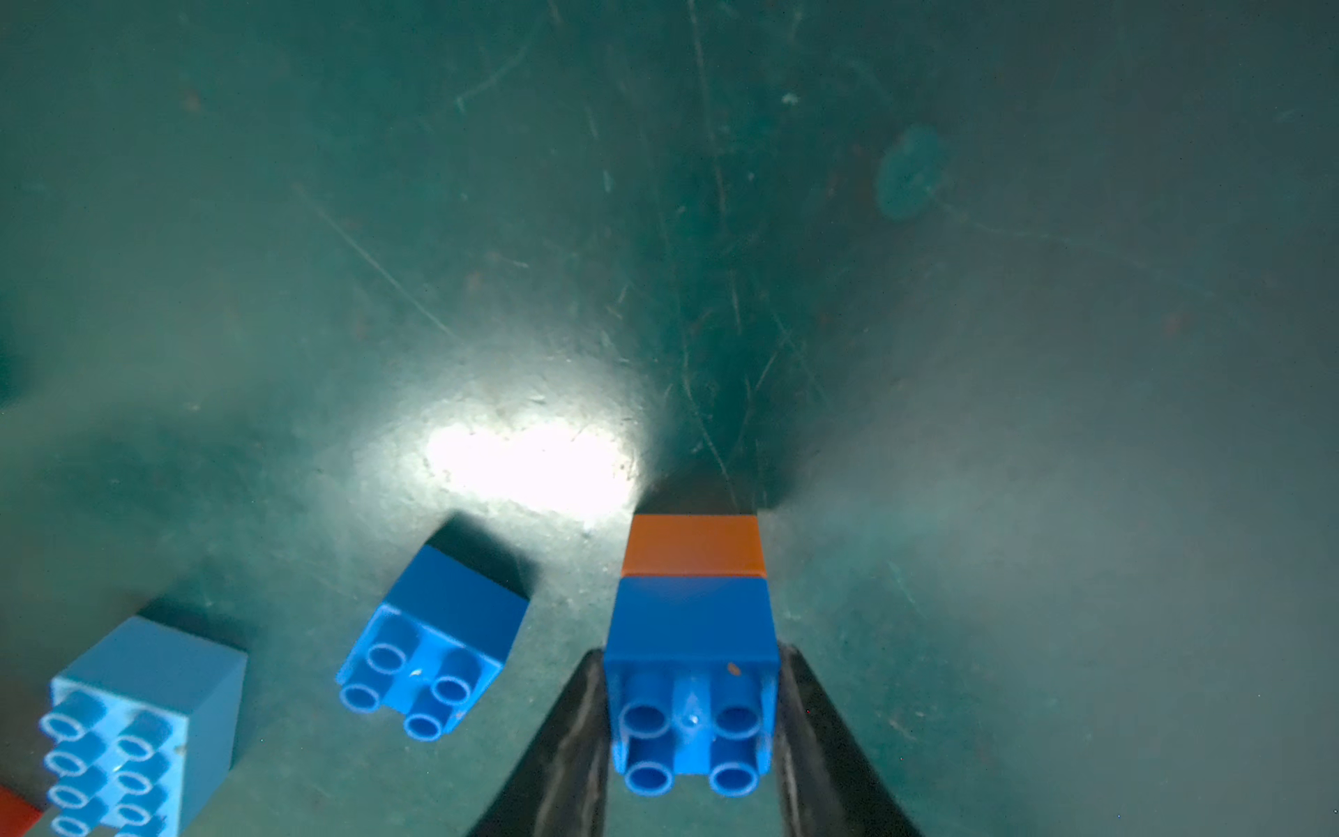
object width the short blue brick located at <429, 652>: 1.2 in
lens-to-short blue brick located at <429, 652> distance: 4.5 in
